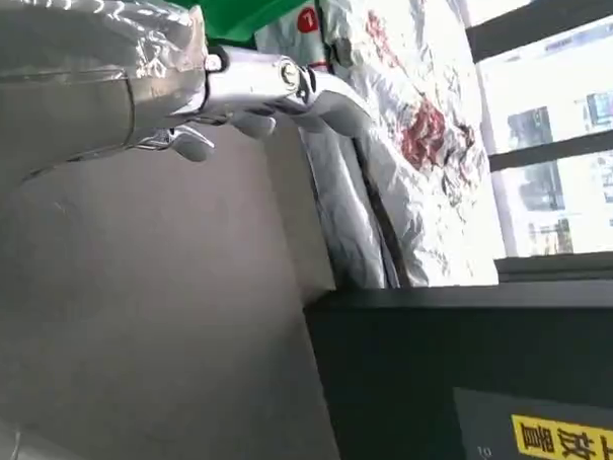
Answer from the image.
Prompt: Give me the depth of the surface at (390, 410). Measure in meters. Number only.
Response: 0.263

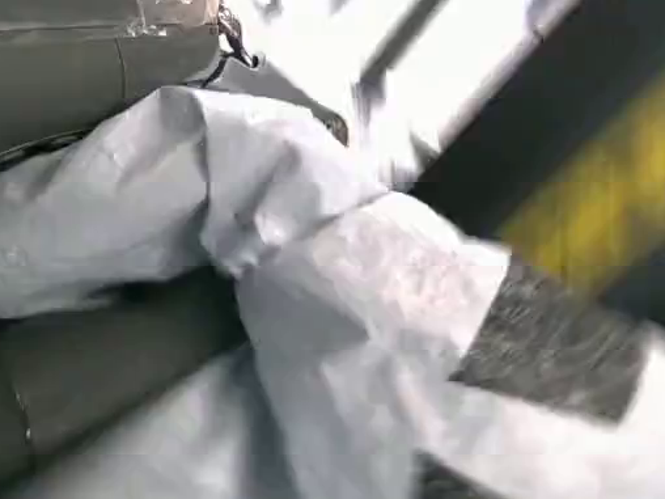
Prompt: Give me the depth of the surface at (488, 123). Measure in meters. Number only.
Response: 0.205

